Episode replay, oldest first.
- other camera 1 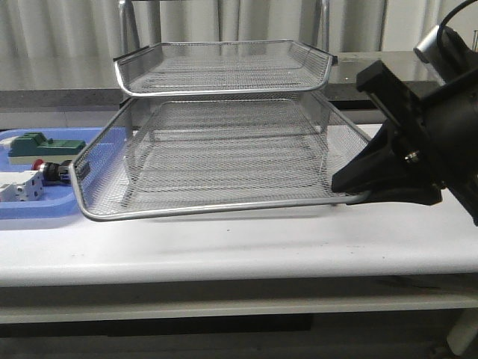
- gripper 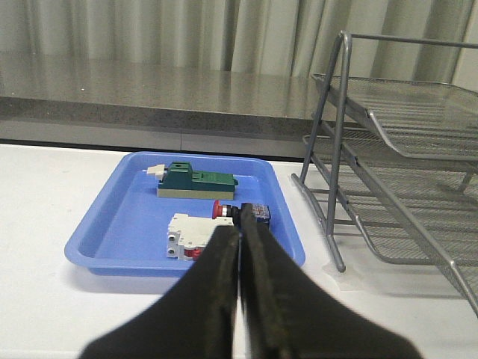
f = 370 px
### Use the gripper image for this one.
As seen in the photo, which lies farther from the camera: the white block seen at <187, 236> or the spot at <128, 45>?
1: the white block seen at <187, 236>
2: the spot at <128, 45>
2

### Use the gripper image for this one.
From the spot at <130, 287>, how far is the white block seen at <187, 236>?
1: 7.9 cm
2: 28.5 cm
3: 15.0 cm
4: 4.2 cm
1

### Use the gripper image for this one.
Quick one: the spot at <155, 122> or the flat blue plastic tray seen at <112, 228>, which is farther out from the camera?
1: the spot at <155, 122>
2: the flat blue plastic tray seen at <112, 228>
1

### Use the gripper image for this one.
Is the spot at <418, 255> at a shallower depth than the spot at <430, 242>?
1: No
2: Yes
1

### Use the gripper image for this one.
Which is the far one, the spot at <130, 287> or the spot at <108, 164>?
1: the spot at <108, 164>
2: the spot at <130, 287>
1

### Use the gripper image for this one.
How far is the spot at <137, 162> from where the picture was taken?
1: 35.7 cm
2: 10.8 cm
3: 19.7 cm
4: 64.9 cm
4

